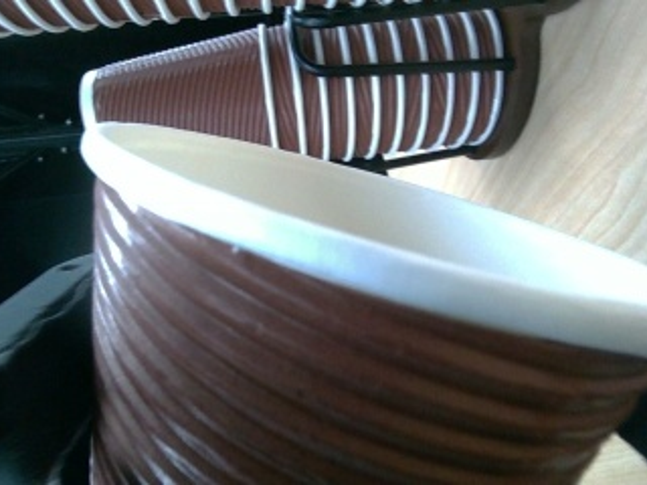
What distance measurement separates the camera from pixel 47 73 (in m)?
1.21

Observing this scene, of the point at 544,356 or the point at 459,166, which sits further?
the point at 459,166

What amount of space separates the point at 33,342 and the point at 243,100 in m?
0.21

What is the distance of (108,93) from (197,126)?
0.05 meters

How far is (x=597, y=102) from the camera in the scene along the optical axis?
199 mm

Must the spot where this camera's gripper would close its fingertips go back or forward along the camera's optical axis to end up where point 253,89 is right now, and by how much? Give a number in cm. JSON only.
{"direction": "forward", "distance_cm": 12.7}

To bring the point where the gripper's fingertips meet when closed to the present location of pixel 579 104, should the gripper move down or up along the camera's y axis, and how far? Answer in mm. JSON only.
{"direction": "up", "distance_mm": 71}

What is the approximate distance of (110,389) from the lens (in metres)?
0.06

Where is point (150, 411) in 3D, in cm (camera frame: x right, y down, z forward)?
(-2.3, 2.2, 5.6)

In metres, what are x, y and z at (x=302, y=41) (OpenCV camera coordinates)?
(-0.012, -0.108, 0.235)

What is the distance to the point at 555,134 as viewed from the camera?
0.761ft

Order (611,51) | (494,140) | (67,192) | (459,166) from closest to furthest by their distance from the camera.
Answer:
(611,51), (494,140), (459,166), (67,192)

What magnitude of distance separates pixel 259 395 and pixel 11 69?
151.4 centimetres

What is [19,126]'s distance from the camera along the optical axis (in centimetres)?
128.3

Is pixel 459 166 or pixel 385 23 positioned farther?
pixel 459 166

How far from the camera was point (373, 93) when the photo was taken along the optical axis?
0.24 meters

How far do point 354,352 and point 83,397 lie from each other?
0.164ft

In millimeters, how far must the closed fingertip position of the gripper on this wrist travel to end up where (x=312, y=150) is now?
161

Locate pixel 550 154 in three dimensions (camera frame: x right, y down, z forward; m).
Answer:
(0.119, -0.046, 0.238)

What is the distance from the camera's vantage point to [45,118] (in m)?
1.30

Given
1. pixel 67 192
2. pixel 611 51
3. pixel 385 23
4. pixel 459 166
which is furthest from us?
pixel 67 192

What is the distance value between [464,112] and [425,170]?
0.20 m

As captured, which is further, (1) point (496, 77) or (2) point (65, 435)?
(1) point (496, 77)

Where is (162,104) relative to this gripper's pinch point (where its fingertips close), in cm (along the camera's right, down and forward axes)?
(-9.3, -8.5, 13.1)

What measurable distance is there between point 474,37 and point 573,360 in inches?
9.17

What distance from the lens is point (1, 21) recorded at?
180 mm

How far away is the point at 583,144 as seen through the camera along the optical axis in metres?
0.21
